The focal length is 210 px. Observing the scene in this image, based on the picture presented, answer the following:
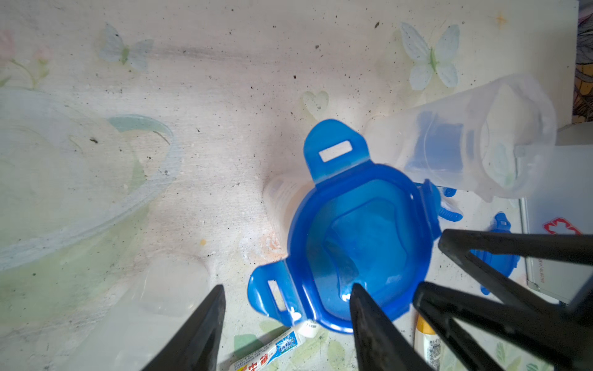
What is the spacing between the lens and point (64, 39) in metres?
0.183

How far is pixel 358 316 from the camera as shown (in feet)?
0.282

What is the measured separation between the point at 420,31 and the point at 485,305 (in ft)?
1.071

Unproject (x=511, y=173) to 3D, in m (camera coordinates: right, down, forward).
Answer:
(0.169, -0.004, 0.158)

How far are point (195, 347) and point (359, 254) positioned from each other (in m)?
0.081

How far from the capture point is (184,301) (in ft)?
0.737

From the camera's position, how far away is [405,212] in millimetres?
118

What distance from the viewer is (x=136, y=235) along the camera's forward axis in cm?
20.8

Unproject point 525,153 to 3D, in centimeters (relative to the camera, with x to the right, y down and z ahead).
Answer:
(18.2, -1.9, 16.0)

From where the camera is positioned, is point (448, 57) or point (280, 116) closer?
point (280, 116)

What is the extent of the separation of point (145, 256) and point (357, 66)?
0.316 metres

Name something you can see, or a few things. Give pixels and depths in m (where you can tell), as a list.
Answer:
- blue lid [359,244]: 0.110 m
- upright clear cup [278,198]
- toothpaste tube [269,350]: 0.241 m

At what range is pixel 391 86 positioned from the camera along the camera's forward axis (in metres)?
0.278

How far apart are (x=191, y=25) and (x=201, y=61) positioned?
33mm

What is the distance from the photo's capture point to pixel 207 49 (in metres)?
0.215

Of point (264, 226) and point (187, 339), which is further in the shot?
point (264, 226)

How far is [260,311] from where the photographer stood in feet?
0.339

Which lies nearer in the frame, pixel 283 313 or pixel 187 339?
pixel 187 339
